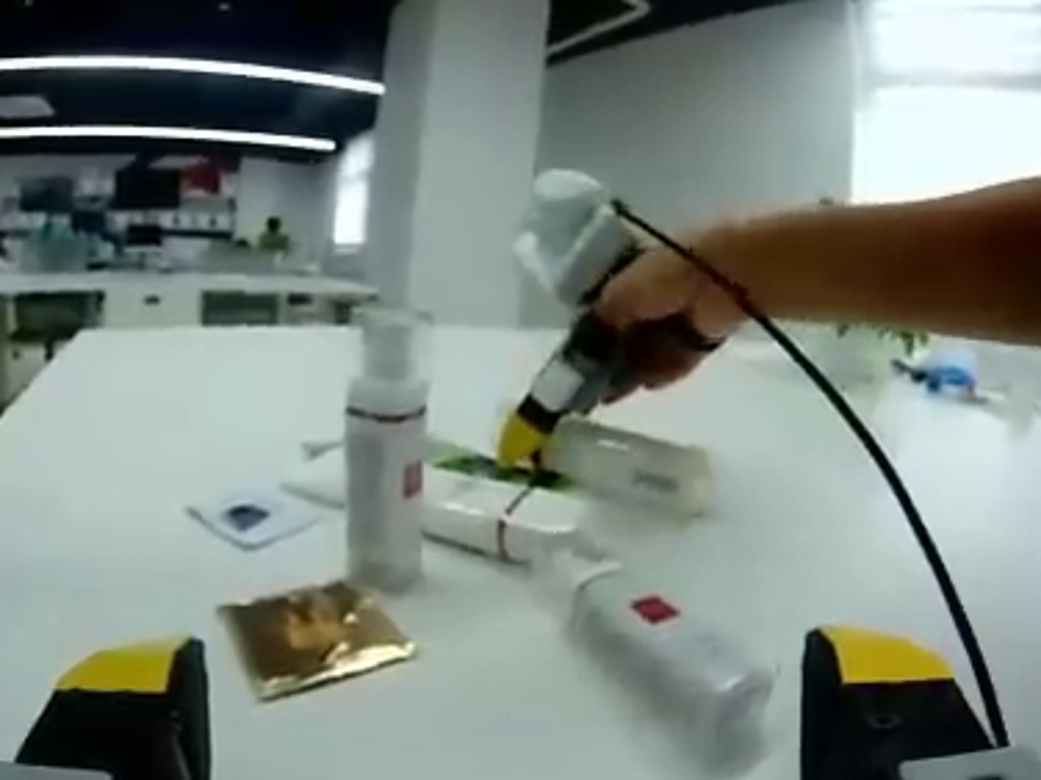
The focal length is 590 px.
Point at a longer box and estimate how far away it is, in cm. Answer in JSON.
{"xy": [643, 468], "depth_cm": 35.9}
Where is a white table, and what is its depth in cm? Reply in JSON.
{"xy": [139, 507], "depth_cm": 28.4}
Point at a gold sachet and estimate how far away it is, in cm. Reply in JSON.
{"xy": [314, 637], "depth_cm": 20.5}
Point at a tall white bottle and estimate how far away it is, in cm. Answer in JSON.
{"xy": [388, 452], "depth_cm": 23.5}
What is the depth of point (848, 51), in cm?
207.4
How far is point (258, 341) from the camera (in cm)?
88.4
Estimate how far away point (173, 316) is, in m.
2.12
